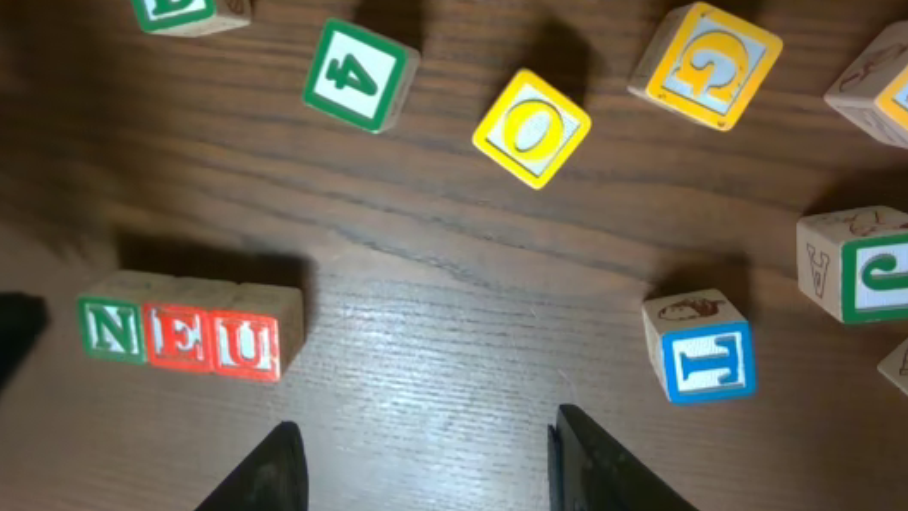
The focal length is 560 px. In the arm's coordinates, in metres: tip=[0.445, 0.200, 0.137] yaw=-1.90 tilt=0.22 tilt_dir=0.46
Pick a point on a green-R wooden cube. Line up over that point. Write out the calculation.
Green-R wooden cube: at (363, 64)
Going straight down, the gripper lands at: (470, 249)
Error right in the picture: about -0.036 m
Error up in the picture: about 0.071 m
Picture right, in the arm's axes = (cos(yaw), sin(yaw)) = (cos(-1.90), sin(-1.90)) = (-0.323, -0.946)
Picture up, in the arm's axes = (-sin(yaw), cos(yaw)) = (0.946, -0.323)
Move = error right * picture right + error up * picture up = -0.036 * (-0.323, -0.946) + 0.071 * (0.946, -0.323) = (0.079, 0.011) m
Goal = tip + move = (0.445, 0.200) + (0.079, 0.011) = (0.524, 0.211) m
Distance to move = sqrt(0.079^2 + 0.011^2) = 0.080 m
Already lined up (within 0.02 m)? 0.080 >= 0.02, so no
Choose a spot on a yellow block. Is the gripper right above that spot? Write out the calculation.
Yellow block: at (534, 127)
Going straight down, the gripper lands at: (470, 249)
Error right in the picture: about 0.022 m
Error up in the picture: about 0.051 m
Picture right, in the arm's axes = (cos(yaw), sin(yaw)) = (cos(-1.90), sin(-1.90)) = (-0.323, -0.946)
Picture up, in the arm's axes = (-sin(yaw), cos(yaw)) = (0.946, -0.323)
Move = error right * picture right + error up * picture up = 0.022 * (-0.323, -0.946) + 0.051 * (0.946, -0.323) = (0.041, -0.037) m
Goal = tip + move = (0.445, 0.200) + (0.041, -0.037) = (0.486, 0.163) m
Distance to move = sqrt(0.041^2 + (-0.037)^2) = 0.055 m
Lined up (within 0.02 m)? 0.055 >= 0.02, so no
